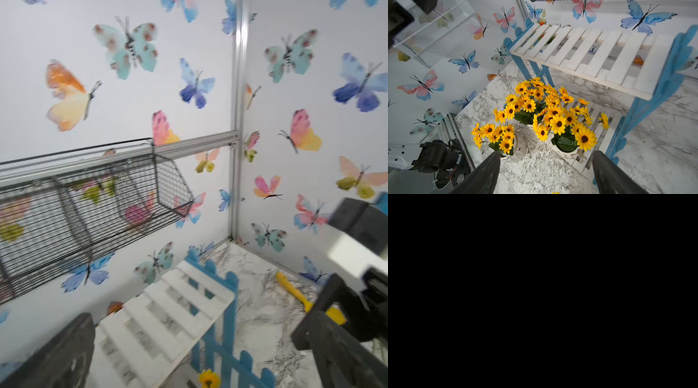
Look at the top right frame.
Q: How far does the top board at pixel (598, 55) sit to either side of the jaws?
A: Right by 3.3 in.
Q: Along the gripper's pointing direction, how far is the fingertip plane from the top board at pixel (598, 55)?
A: 4.6 in.
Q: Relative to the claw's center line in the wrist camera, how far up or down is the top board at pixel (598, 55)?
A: Up by 2.6 in.
